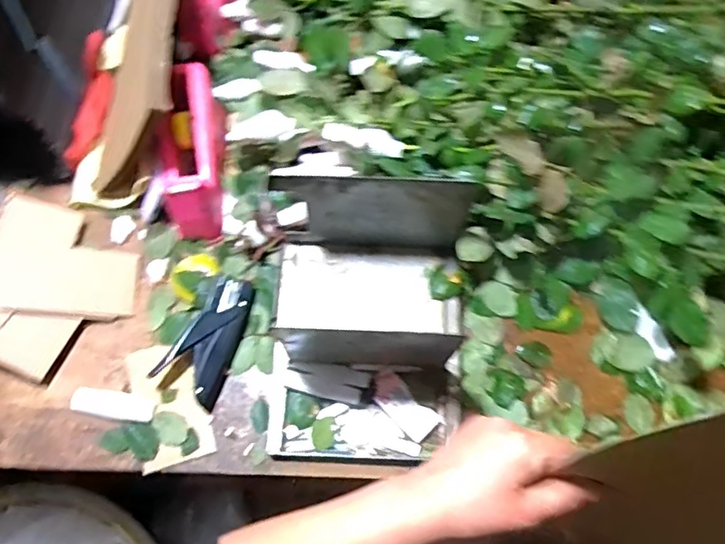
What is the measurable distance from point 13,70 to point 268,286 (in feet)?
1.235

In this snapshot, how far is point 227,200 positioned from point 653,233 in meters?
0.504

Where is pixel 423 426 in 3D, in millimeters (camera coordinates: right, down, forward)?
(67, 170, 625)

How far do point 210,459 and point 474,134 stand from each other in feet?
1.575

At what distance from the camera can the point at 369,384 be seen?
0.651 metres

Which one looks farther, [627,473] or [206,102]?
[627,473]

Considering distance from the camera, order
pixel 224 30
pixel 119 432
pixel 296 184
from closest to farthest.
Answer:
pixel 296 184, pixel 119 432, pixel 224 30

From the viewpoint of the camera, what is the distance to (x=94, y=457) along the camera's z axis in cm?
64.8

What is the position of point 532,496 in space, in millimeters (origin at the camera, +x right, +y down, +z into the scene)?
(121, 160, 405)

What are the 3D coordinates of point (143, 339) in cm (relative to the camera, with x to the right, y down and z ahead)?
(-26.8, 8.3, 69.6)

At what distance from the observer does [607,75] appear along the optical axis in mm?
666

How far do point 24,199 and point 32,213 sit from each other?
0.022 m

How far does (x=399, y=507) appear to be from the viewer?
0.410 metres

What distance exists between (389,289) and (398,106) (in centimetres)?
22.9

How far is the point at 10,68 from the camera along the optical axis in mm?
636

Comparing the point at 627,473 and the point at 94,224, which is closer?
the point at 94,224

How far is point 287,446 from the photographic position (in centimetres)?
63.5

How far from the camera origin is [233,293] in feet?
2.241

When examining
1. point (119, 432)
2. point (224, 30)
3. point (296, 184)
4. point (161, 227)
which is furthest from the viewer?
point (224, 30)

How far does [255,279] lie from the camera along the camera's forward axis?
2.341 ft

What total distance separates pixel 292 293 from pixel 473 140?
284mm

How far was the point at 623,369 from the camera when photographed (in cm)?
66.7

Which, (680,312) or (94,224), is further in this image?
(94,224)
